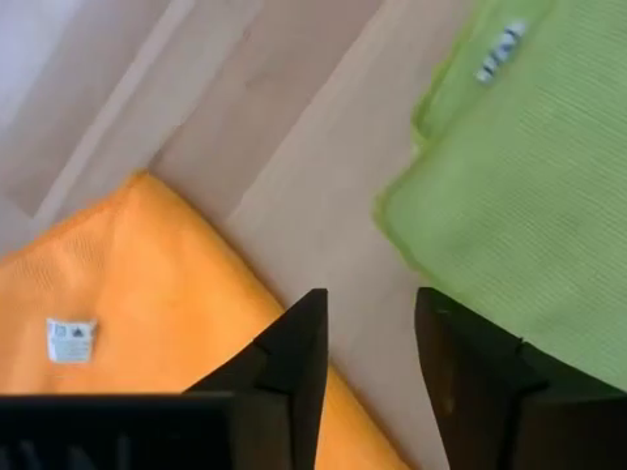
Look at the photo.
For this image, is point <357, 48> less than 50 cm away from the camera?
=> yes
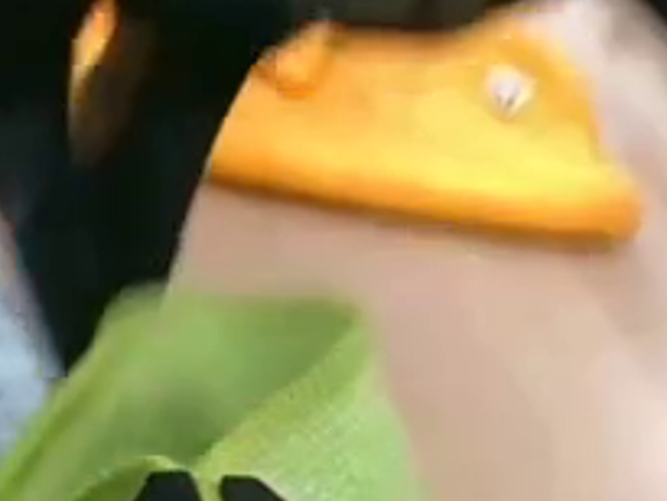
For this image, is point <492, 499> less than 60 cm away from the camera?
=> yes
